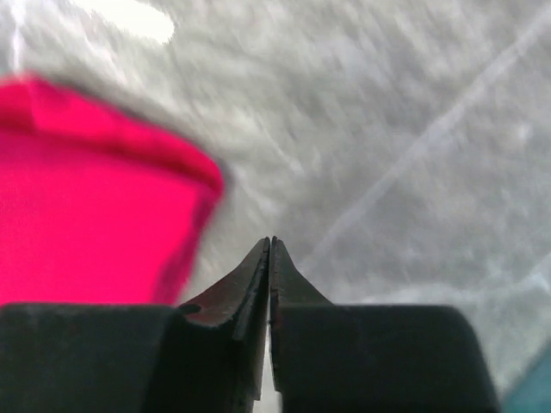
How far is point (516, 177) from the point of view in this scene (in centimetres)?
16.9

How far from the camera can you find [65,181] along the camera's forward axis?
13.6cm

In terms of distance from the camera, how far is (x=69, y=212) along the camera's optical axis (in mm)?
141

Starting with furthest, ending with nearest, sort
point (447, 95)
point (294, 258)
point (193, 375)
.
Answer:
point (294, 258) → point (447, 95) → point (193, 375)

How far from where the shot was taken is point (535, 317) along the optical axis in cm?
21.3

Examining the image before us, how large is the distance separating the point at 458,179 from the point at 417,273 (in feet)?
0.18

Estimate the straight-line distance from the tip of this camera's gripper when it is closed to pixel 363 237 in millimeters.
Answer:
51

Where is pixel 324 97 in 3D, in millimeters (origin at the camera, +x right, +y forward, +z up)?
(17, 139, 44)

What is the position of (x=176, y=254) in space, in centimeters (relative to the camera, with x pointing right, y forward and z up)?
(-4.9, 15.6, -2.3)

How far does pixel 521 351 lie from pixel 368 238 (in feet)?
0.50

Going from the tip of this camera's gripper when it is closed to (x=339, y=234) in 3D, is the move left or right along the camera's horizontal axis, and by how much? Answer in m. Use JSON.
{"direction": "right", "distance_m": 0.034}

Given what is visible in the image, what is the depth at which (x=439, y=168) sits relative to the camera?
0.525 ft

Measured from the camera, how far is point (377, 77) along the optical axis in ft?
0.46

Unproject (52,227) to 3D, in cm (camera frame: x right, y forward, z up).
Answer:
(-9.8, 14.3, -1.0)

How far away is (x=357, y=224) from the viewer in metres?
0.17

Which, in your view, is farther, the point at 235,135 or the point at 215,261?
the point at 215,261

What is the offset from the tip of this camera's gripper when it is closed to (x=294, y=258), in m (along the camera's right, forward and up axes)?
(0.011, 0.020, -0.008)

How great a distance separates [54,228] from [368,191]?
0.14 meters

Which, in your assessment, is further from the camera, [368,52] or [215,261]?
[215,261]

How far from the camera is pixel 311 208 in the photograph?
0.16 m

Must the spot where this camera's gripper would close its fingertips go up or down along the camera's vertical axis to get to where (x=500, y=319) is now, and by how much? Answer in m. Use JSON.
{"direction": "down", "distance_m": 0.053}

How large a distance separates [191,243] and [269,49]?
8.9 centimetres

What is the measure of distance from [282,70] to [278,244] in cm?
6.9

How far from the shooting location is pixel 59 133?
12.8 cm

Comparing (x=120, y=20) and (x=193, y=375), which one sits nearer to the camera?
(x=193, y=375)

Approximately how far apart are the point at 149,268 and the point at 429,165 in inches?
5.49

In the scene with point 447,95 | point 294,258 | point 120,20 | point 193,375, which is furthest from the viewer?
point 294,258
